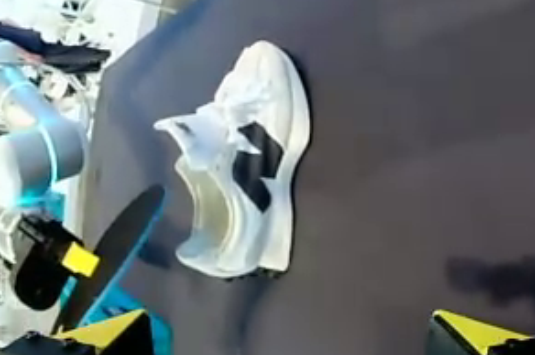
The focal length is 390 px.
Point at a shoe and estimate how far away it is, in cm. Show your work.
Location: (244, 143)
Opposite edges: (225, 80), (257, 267)
Span in pixels = √((257 - 225)² + (267 - 80)²) = 190 px
Actual span ≈ 21.9 cm
Distance = focal length · actual span / span in pixels = 390 · 21.9 / 190 = 45.0 cm
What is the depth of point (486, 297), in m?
0.285
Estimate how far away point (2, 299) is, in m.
5.091
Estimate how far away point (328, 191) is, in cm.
42.3
